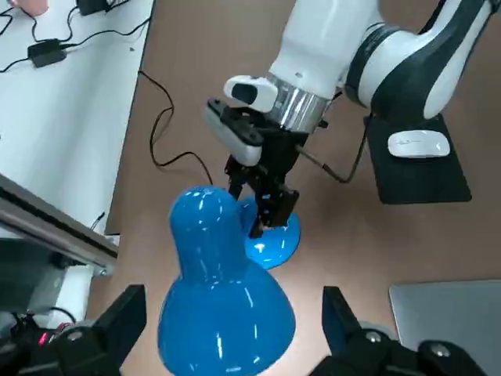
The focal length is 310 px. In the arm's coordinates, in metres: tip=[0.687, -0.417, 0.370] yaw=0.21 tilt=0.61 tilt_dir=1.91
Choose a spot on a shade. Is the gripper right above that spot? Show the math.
Shade: at (228, 314)
Spot straight below the gripper: (250, 307)
Gap right in the picture ~ -0.015 m
Gap up in the picture ~ -0.005 m
Picture right, in the arm's axes = (cos(yaw), sin(yaw)) = (cos(0.21), sin(0.21)) = (0.978, 0.208)
Picture up, in the arm's axes = (-sin(yaw), cos(yaw)) = (-0.208, 0.978)
Move = gap right * picture right + gap up * picture up = -0.015 * (0.978, 0.208) + (-0.005) * (-0.208, 0.978) = (-0.014, -0.008) m
Goal = tip + move = (0.687, -0.417) + (-0.014, -0.008) = (0.673, -0.425) m
Distance to move = sqrt((-0.014)**2 + (-0.008)**2) = 0.016 m
Lined up (within 0.02 m)? 0.016 < 0.02, so yes
